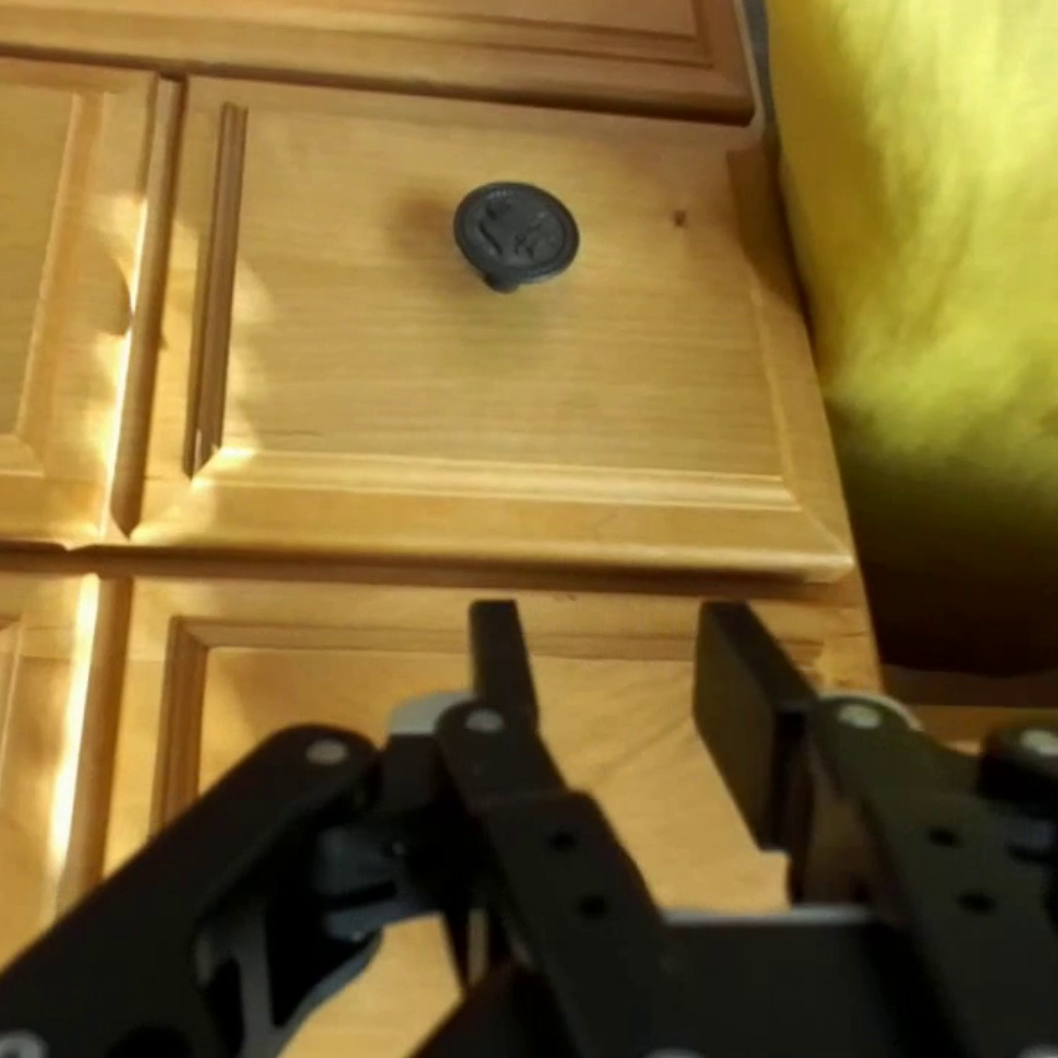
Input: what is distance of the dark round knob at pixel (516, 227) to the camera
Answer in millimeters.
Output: 261
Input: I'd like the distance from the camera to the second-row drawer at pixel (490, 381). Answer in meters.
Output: 0.265
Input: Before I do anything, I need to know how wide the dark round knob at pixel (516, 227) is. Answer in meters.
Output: 0.030
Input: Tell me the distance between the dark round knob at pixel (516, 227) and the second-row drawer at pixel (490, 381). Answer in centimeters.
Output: 3.8
